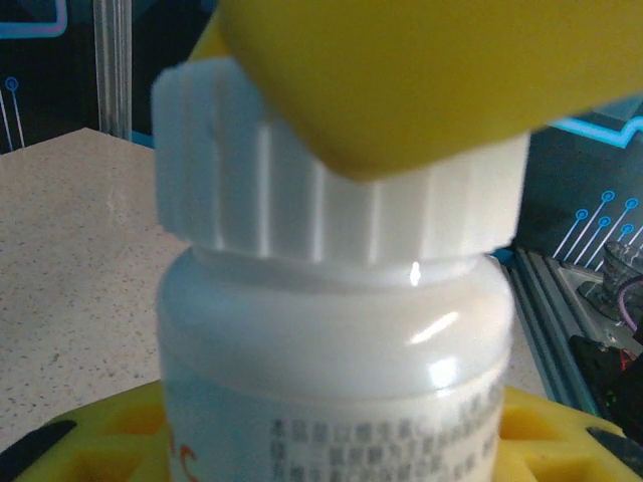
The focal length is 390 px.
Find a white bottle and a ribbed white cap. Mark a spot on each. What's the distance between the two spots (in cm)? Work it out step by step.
White bottle: at (336, 311), depth ≈ 4.8 cm
Ribbed white cap: at (242, 190), depth ≈ 4.8 cm
Difference in the image plane ≈ 1.9 cm
Depth difference = 4.8 - 4.8 = 0.0 cm
Distance = √(difference in the image plane² + depth difference²) = √(1.9² + 0.0²) = 1.9 cm
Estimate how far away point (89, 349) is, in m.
0.305
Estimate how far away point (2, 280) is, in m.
0.340
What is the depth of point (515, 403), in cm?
7.3
